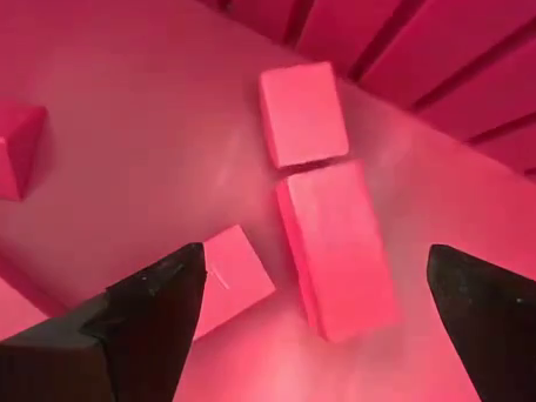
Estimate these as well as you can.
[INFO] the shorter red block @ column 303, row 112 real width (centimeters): 3.2
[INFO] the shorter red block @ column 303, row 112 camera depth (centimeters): 15.4
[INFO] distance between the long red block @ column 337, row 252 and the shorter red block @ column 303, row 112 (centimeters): 5.7
